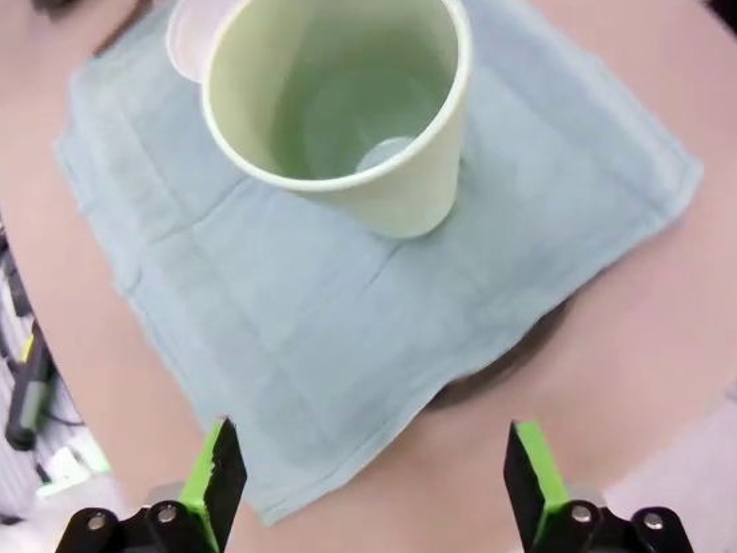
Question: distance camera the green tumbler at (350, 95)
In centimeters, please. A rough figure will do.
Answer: 23 centimetres

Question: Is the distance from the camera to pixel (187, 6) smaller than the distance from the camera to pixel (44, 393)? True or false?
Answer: true

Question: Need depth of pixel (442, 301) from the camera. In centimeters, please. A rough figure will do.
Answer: 28 centimetres

